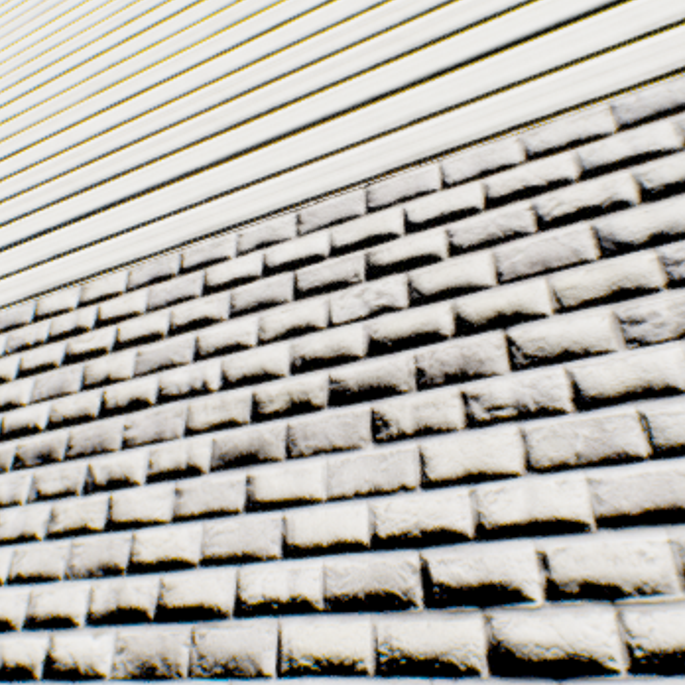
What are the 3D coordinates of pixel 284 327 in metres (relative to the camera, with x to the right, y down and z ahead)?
(-0.17, -0.06, 1.93)

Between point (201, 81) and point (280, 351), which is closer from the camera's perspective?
point (280, 351)

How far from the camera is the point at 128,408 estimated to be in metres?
2.15

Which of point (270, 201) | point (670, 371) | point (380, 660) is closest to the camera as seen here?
point (670, 371)

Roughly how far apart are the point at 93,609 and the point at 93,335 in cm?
91

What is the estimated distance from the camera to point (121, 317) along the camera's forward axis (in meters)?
2.35

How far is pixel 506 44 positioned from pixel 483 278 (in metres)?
0.83

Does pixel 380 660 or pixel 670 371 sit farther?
pixel 380 660

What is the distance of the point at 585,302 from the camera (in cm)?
147

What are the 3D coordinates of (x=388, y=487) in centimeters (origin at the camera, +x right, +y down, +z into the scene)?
(11, 33, 159)

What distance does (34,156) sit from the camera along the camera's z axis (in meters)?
3.21

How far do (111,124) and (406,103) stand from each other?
1645 millimetres

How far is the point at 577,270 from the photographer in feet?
4.94

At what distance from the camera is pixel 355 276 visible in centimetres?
186

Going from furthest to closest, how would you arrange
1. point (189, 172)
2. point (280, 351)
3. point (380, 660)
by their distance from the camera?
point (189, 172) > point (280, 351) > point (380, 660)

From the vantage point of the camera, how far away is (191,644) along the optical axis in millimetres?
1727

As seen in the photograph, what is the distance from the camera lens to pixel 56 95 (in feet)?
11.1

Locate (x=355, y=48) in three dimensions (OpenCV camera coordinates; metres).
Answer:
(0.05, -1.12, 2.23)

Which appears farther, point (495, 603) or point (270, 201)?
point (270, 201)

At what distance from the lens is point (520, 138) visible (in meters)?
1.71

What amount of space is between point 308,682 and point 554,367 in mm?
878

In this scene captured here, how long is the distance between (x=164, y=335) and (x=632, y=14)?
5.87 ft

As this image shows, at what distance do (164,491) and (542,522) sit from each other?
3.57 feet
